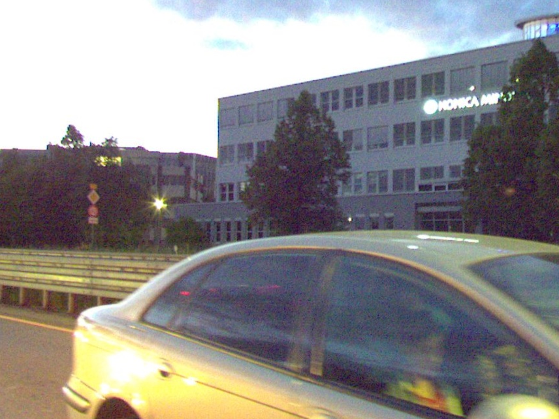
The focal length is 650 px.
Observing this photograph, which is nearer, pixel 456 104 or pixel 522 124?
pixel 522 124

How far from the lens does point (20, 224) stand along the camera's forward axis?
67.8 metres

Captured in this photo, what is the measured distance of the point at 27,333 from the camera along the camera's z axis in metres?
10.3

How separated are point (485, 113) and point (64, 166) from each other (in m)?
41.8

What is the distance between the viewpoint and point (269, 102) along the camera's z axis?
206ft

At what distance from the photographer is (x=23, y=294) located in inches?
554

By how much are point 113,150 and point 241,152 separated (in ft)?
45.2

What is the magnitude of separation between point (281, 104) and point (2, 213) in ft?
108

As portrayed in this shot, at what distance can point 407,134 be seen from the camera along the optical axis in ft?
171

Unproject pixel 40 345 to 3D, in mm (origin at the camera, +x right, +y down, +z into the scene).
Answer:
(-3172, 1792, 9157)

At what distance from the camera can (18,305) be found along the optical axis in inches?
552

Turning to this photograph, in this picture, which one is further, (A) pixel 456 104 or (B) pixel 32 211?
(B) pixel 32 211

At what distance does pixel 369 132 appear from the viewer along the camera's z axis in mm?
54808

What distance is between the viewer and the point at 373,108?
5480 centimetres

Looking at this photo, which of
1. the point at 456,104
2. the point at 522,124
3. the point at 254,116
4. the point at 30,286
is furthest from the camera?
the point at 254,116

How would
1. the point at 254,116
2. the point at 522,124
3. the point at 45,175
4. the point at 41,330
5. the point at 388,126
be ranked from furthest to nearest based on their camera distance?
the point at 45,175, the point at 254,116, the point at 388,126, the point at 522,124, the point at 41,330

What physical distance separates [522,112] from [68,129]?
160 feet

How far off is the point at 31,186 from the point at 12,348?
61.6 meters

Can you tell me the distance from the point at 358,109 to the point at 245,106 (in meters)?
11.0

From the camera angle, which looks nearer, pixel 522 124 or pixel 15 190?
pixel 522 124

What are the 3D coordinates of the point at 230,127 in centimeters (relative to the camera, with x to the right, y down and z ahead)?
(-466, -793, 6638)

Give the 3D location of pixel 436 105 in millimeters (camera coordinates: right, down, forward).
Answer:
(12453, -7989, 50485)

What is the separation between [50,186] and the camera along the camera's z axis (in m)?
65.0
